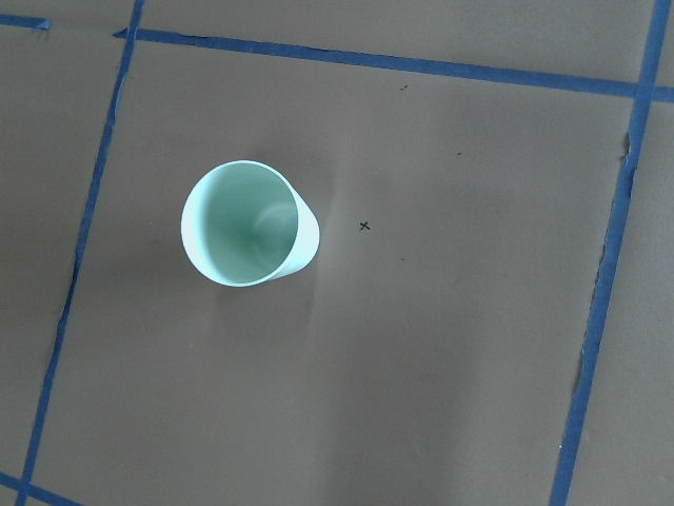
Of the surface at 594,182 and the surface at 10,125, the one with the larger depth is the surface at 10,125.
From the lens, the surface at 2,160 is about 44 centimetres away.
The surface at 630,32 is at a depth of 33 centimetres.
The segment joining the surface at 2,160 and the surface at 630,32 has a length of 52 centimetres.
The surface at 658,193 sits 31 centimetres from the camera.
